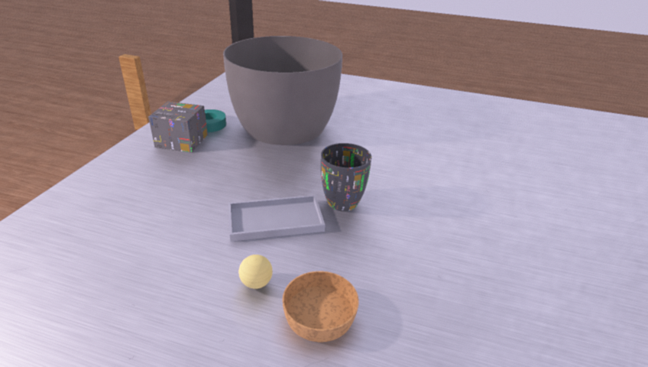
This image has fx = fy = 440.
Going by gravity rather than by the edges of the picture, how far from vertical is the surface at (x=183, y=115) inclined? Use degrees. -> 90 deg
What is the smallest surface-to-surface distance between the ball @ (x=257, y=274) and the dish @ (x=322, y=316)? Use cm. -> 3 centimetres
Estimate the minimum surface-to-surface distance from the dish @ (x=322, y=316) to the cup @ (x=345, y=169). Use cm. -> 14 centimetres
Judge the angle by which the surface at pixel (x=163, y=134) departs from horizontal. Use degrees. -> 90 deg
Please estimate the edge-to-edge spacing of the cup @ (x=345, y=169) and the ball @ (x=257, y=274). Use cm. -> 15 centimetres
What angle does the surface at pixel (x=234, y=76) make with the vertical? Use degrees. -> 2 deg
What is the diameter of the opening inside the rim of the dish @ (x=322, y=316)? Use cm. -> 8 centimetres
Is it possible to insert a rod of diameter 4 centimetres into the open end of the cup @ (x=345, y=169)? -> yes
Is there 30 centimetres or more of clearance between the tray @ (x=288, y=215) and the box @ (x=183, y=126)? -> no
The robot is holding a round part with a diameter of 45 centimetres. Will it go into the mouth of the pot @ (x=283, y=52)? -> no
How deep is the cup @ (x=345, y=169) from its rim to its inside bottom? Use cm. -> 8 centimetres
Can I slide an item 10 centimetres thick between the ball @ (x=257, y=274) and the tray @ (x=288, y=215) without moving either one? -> no
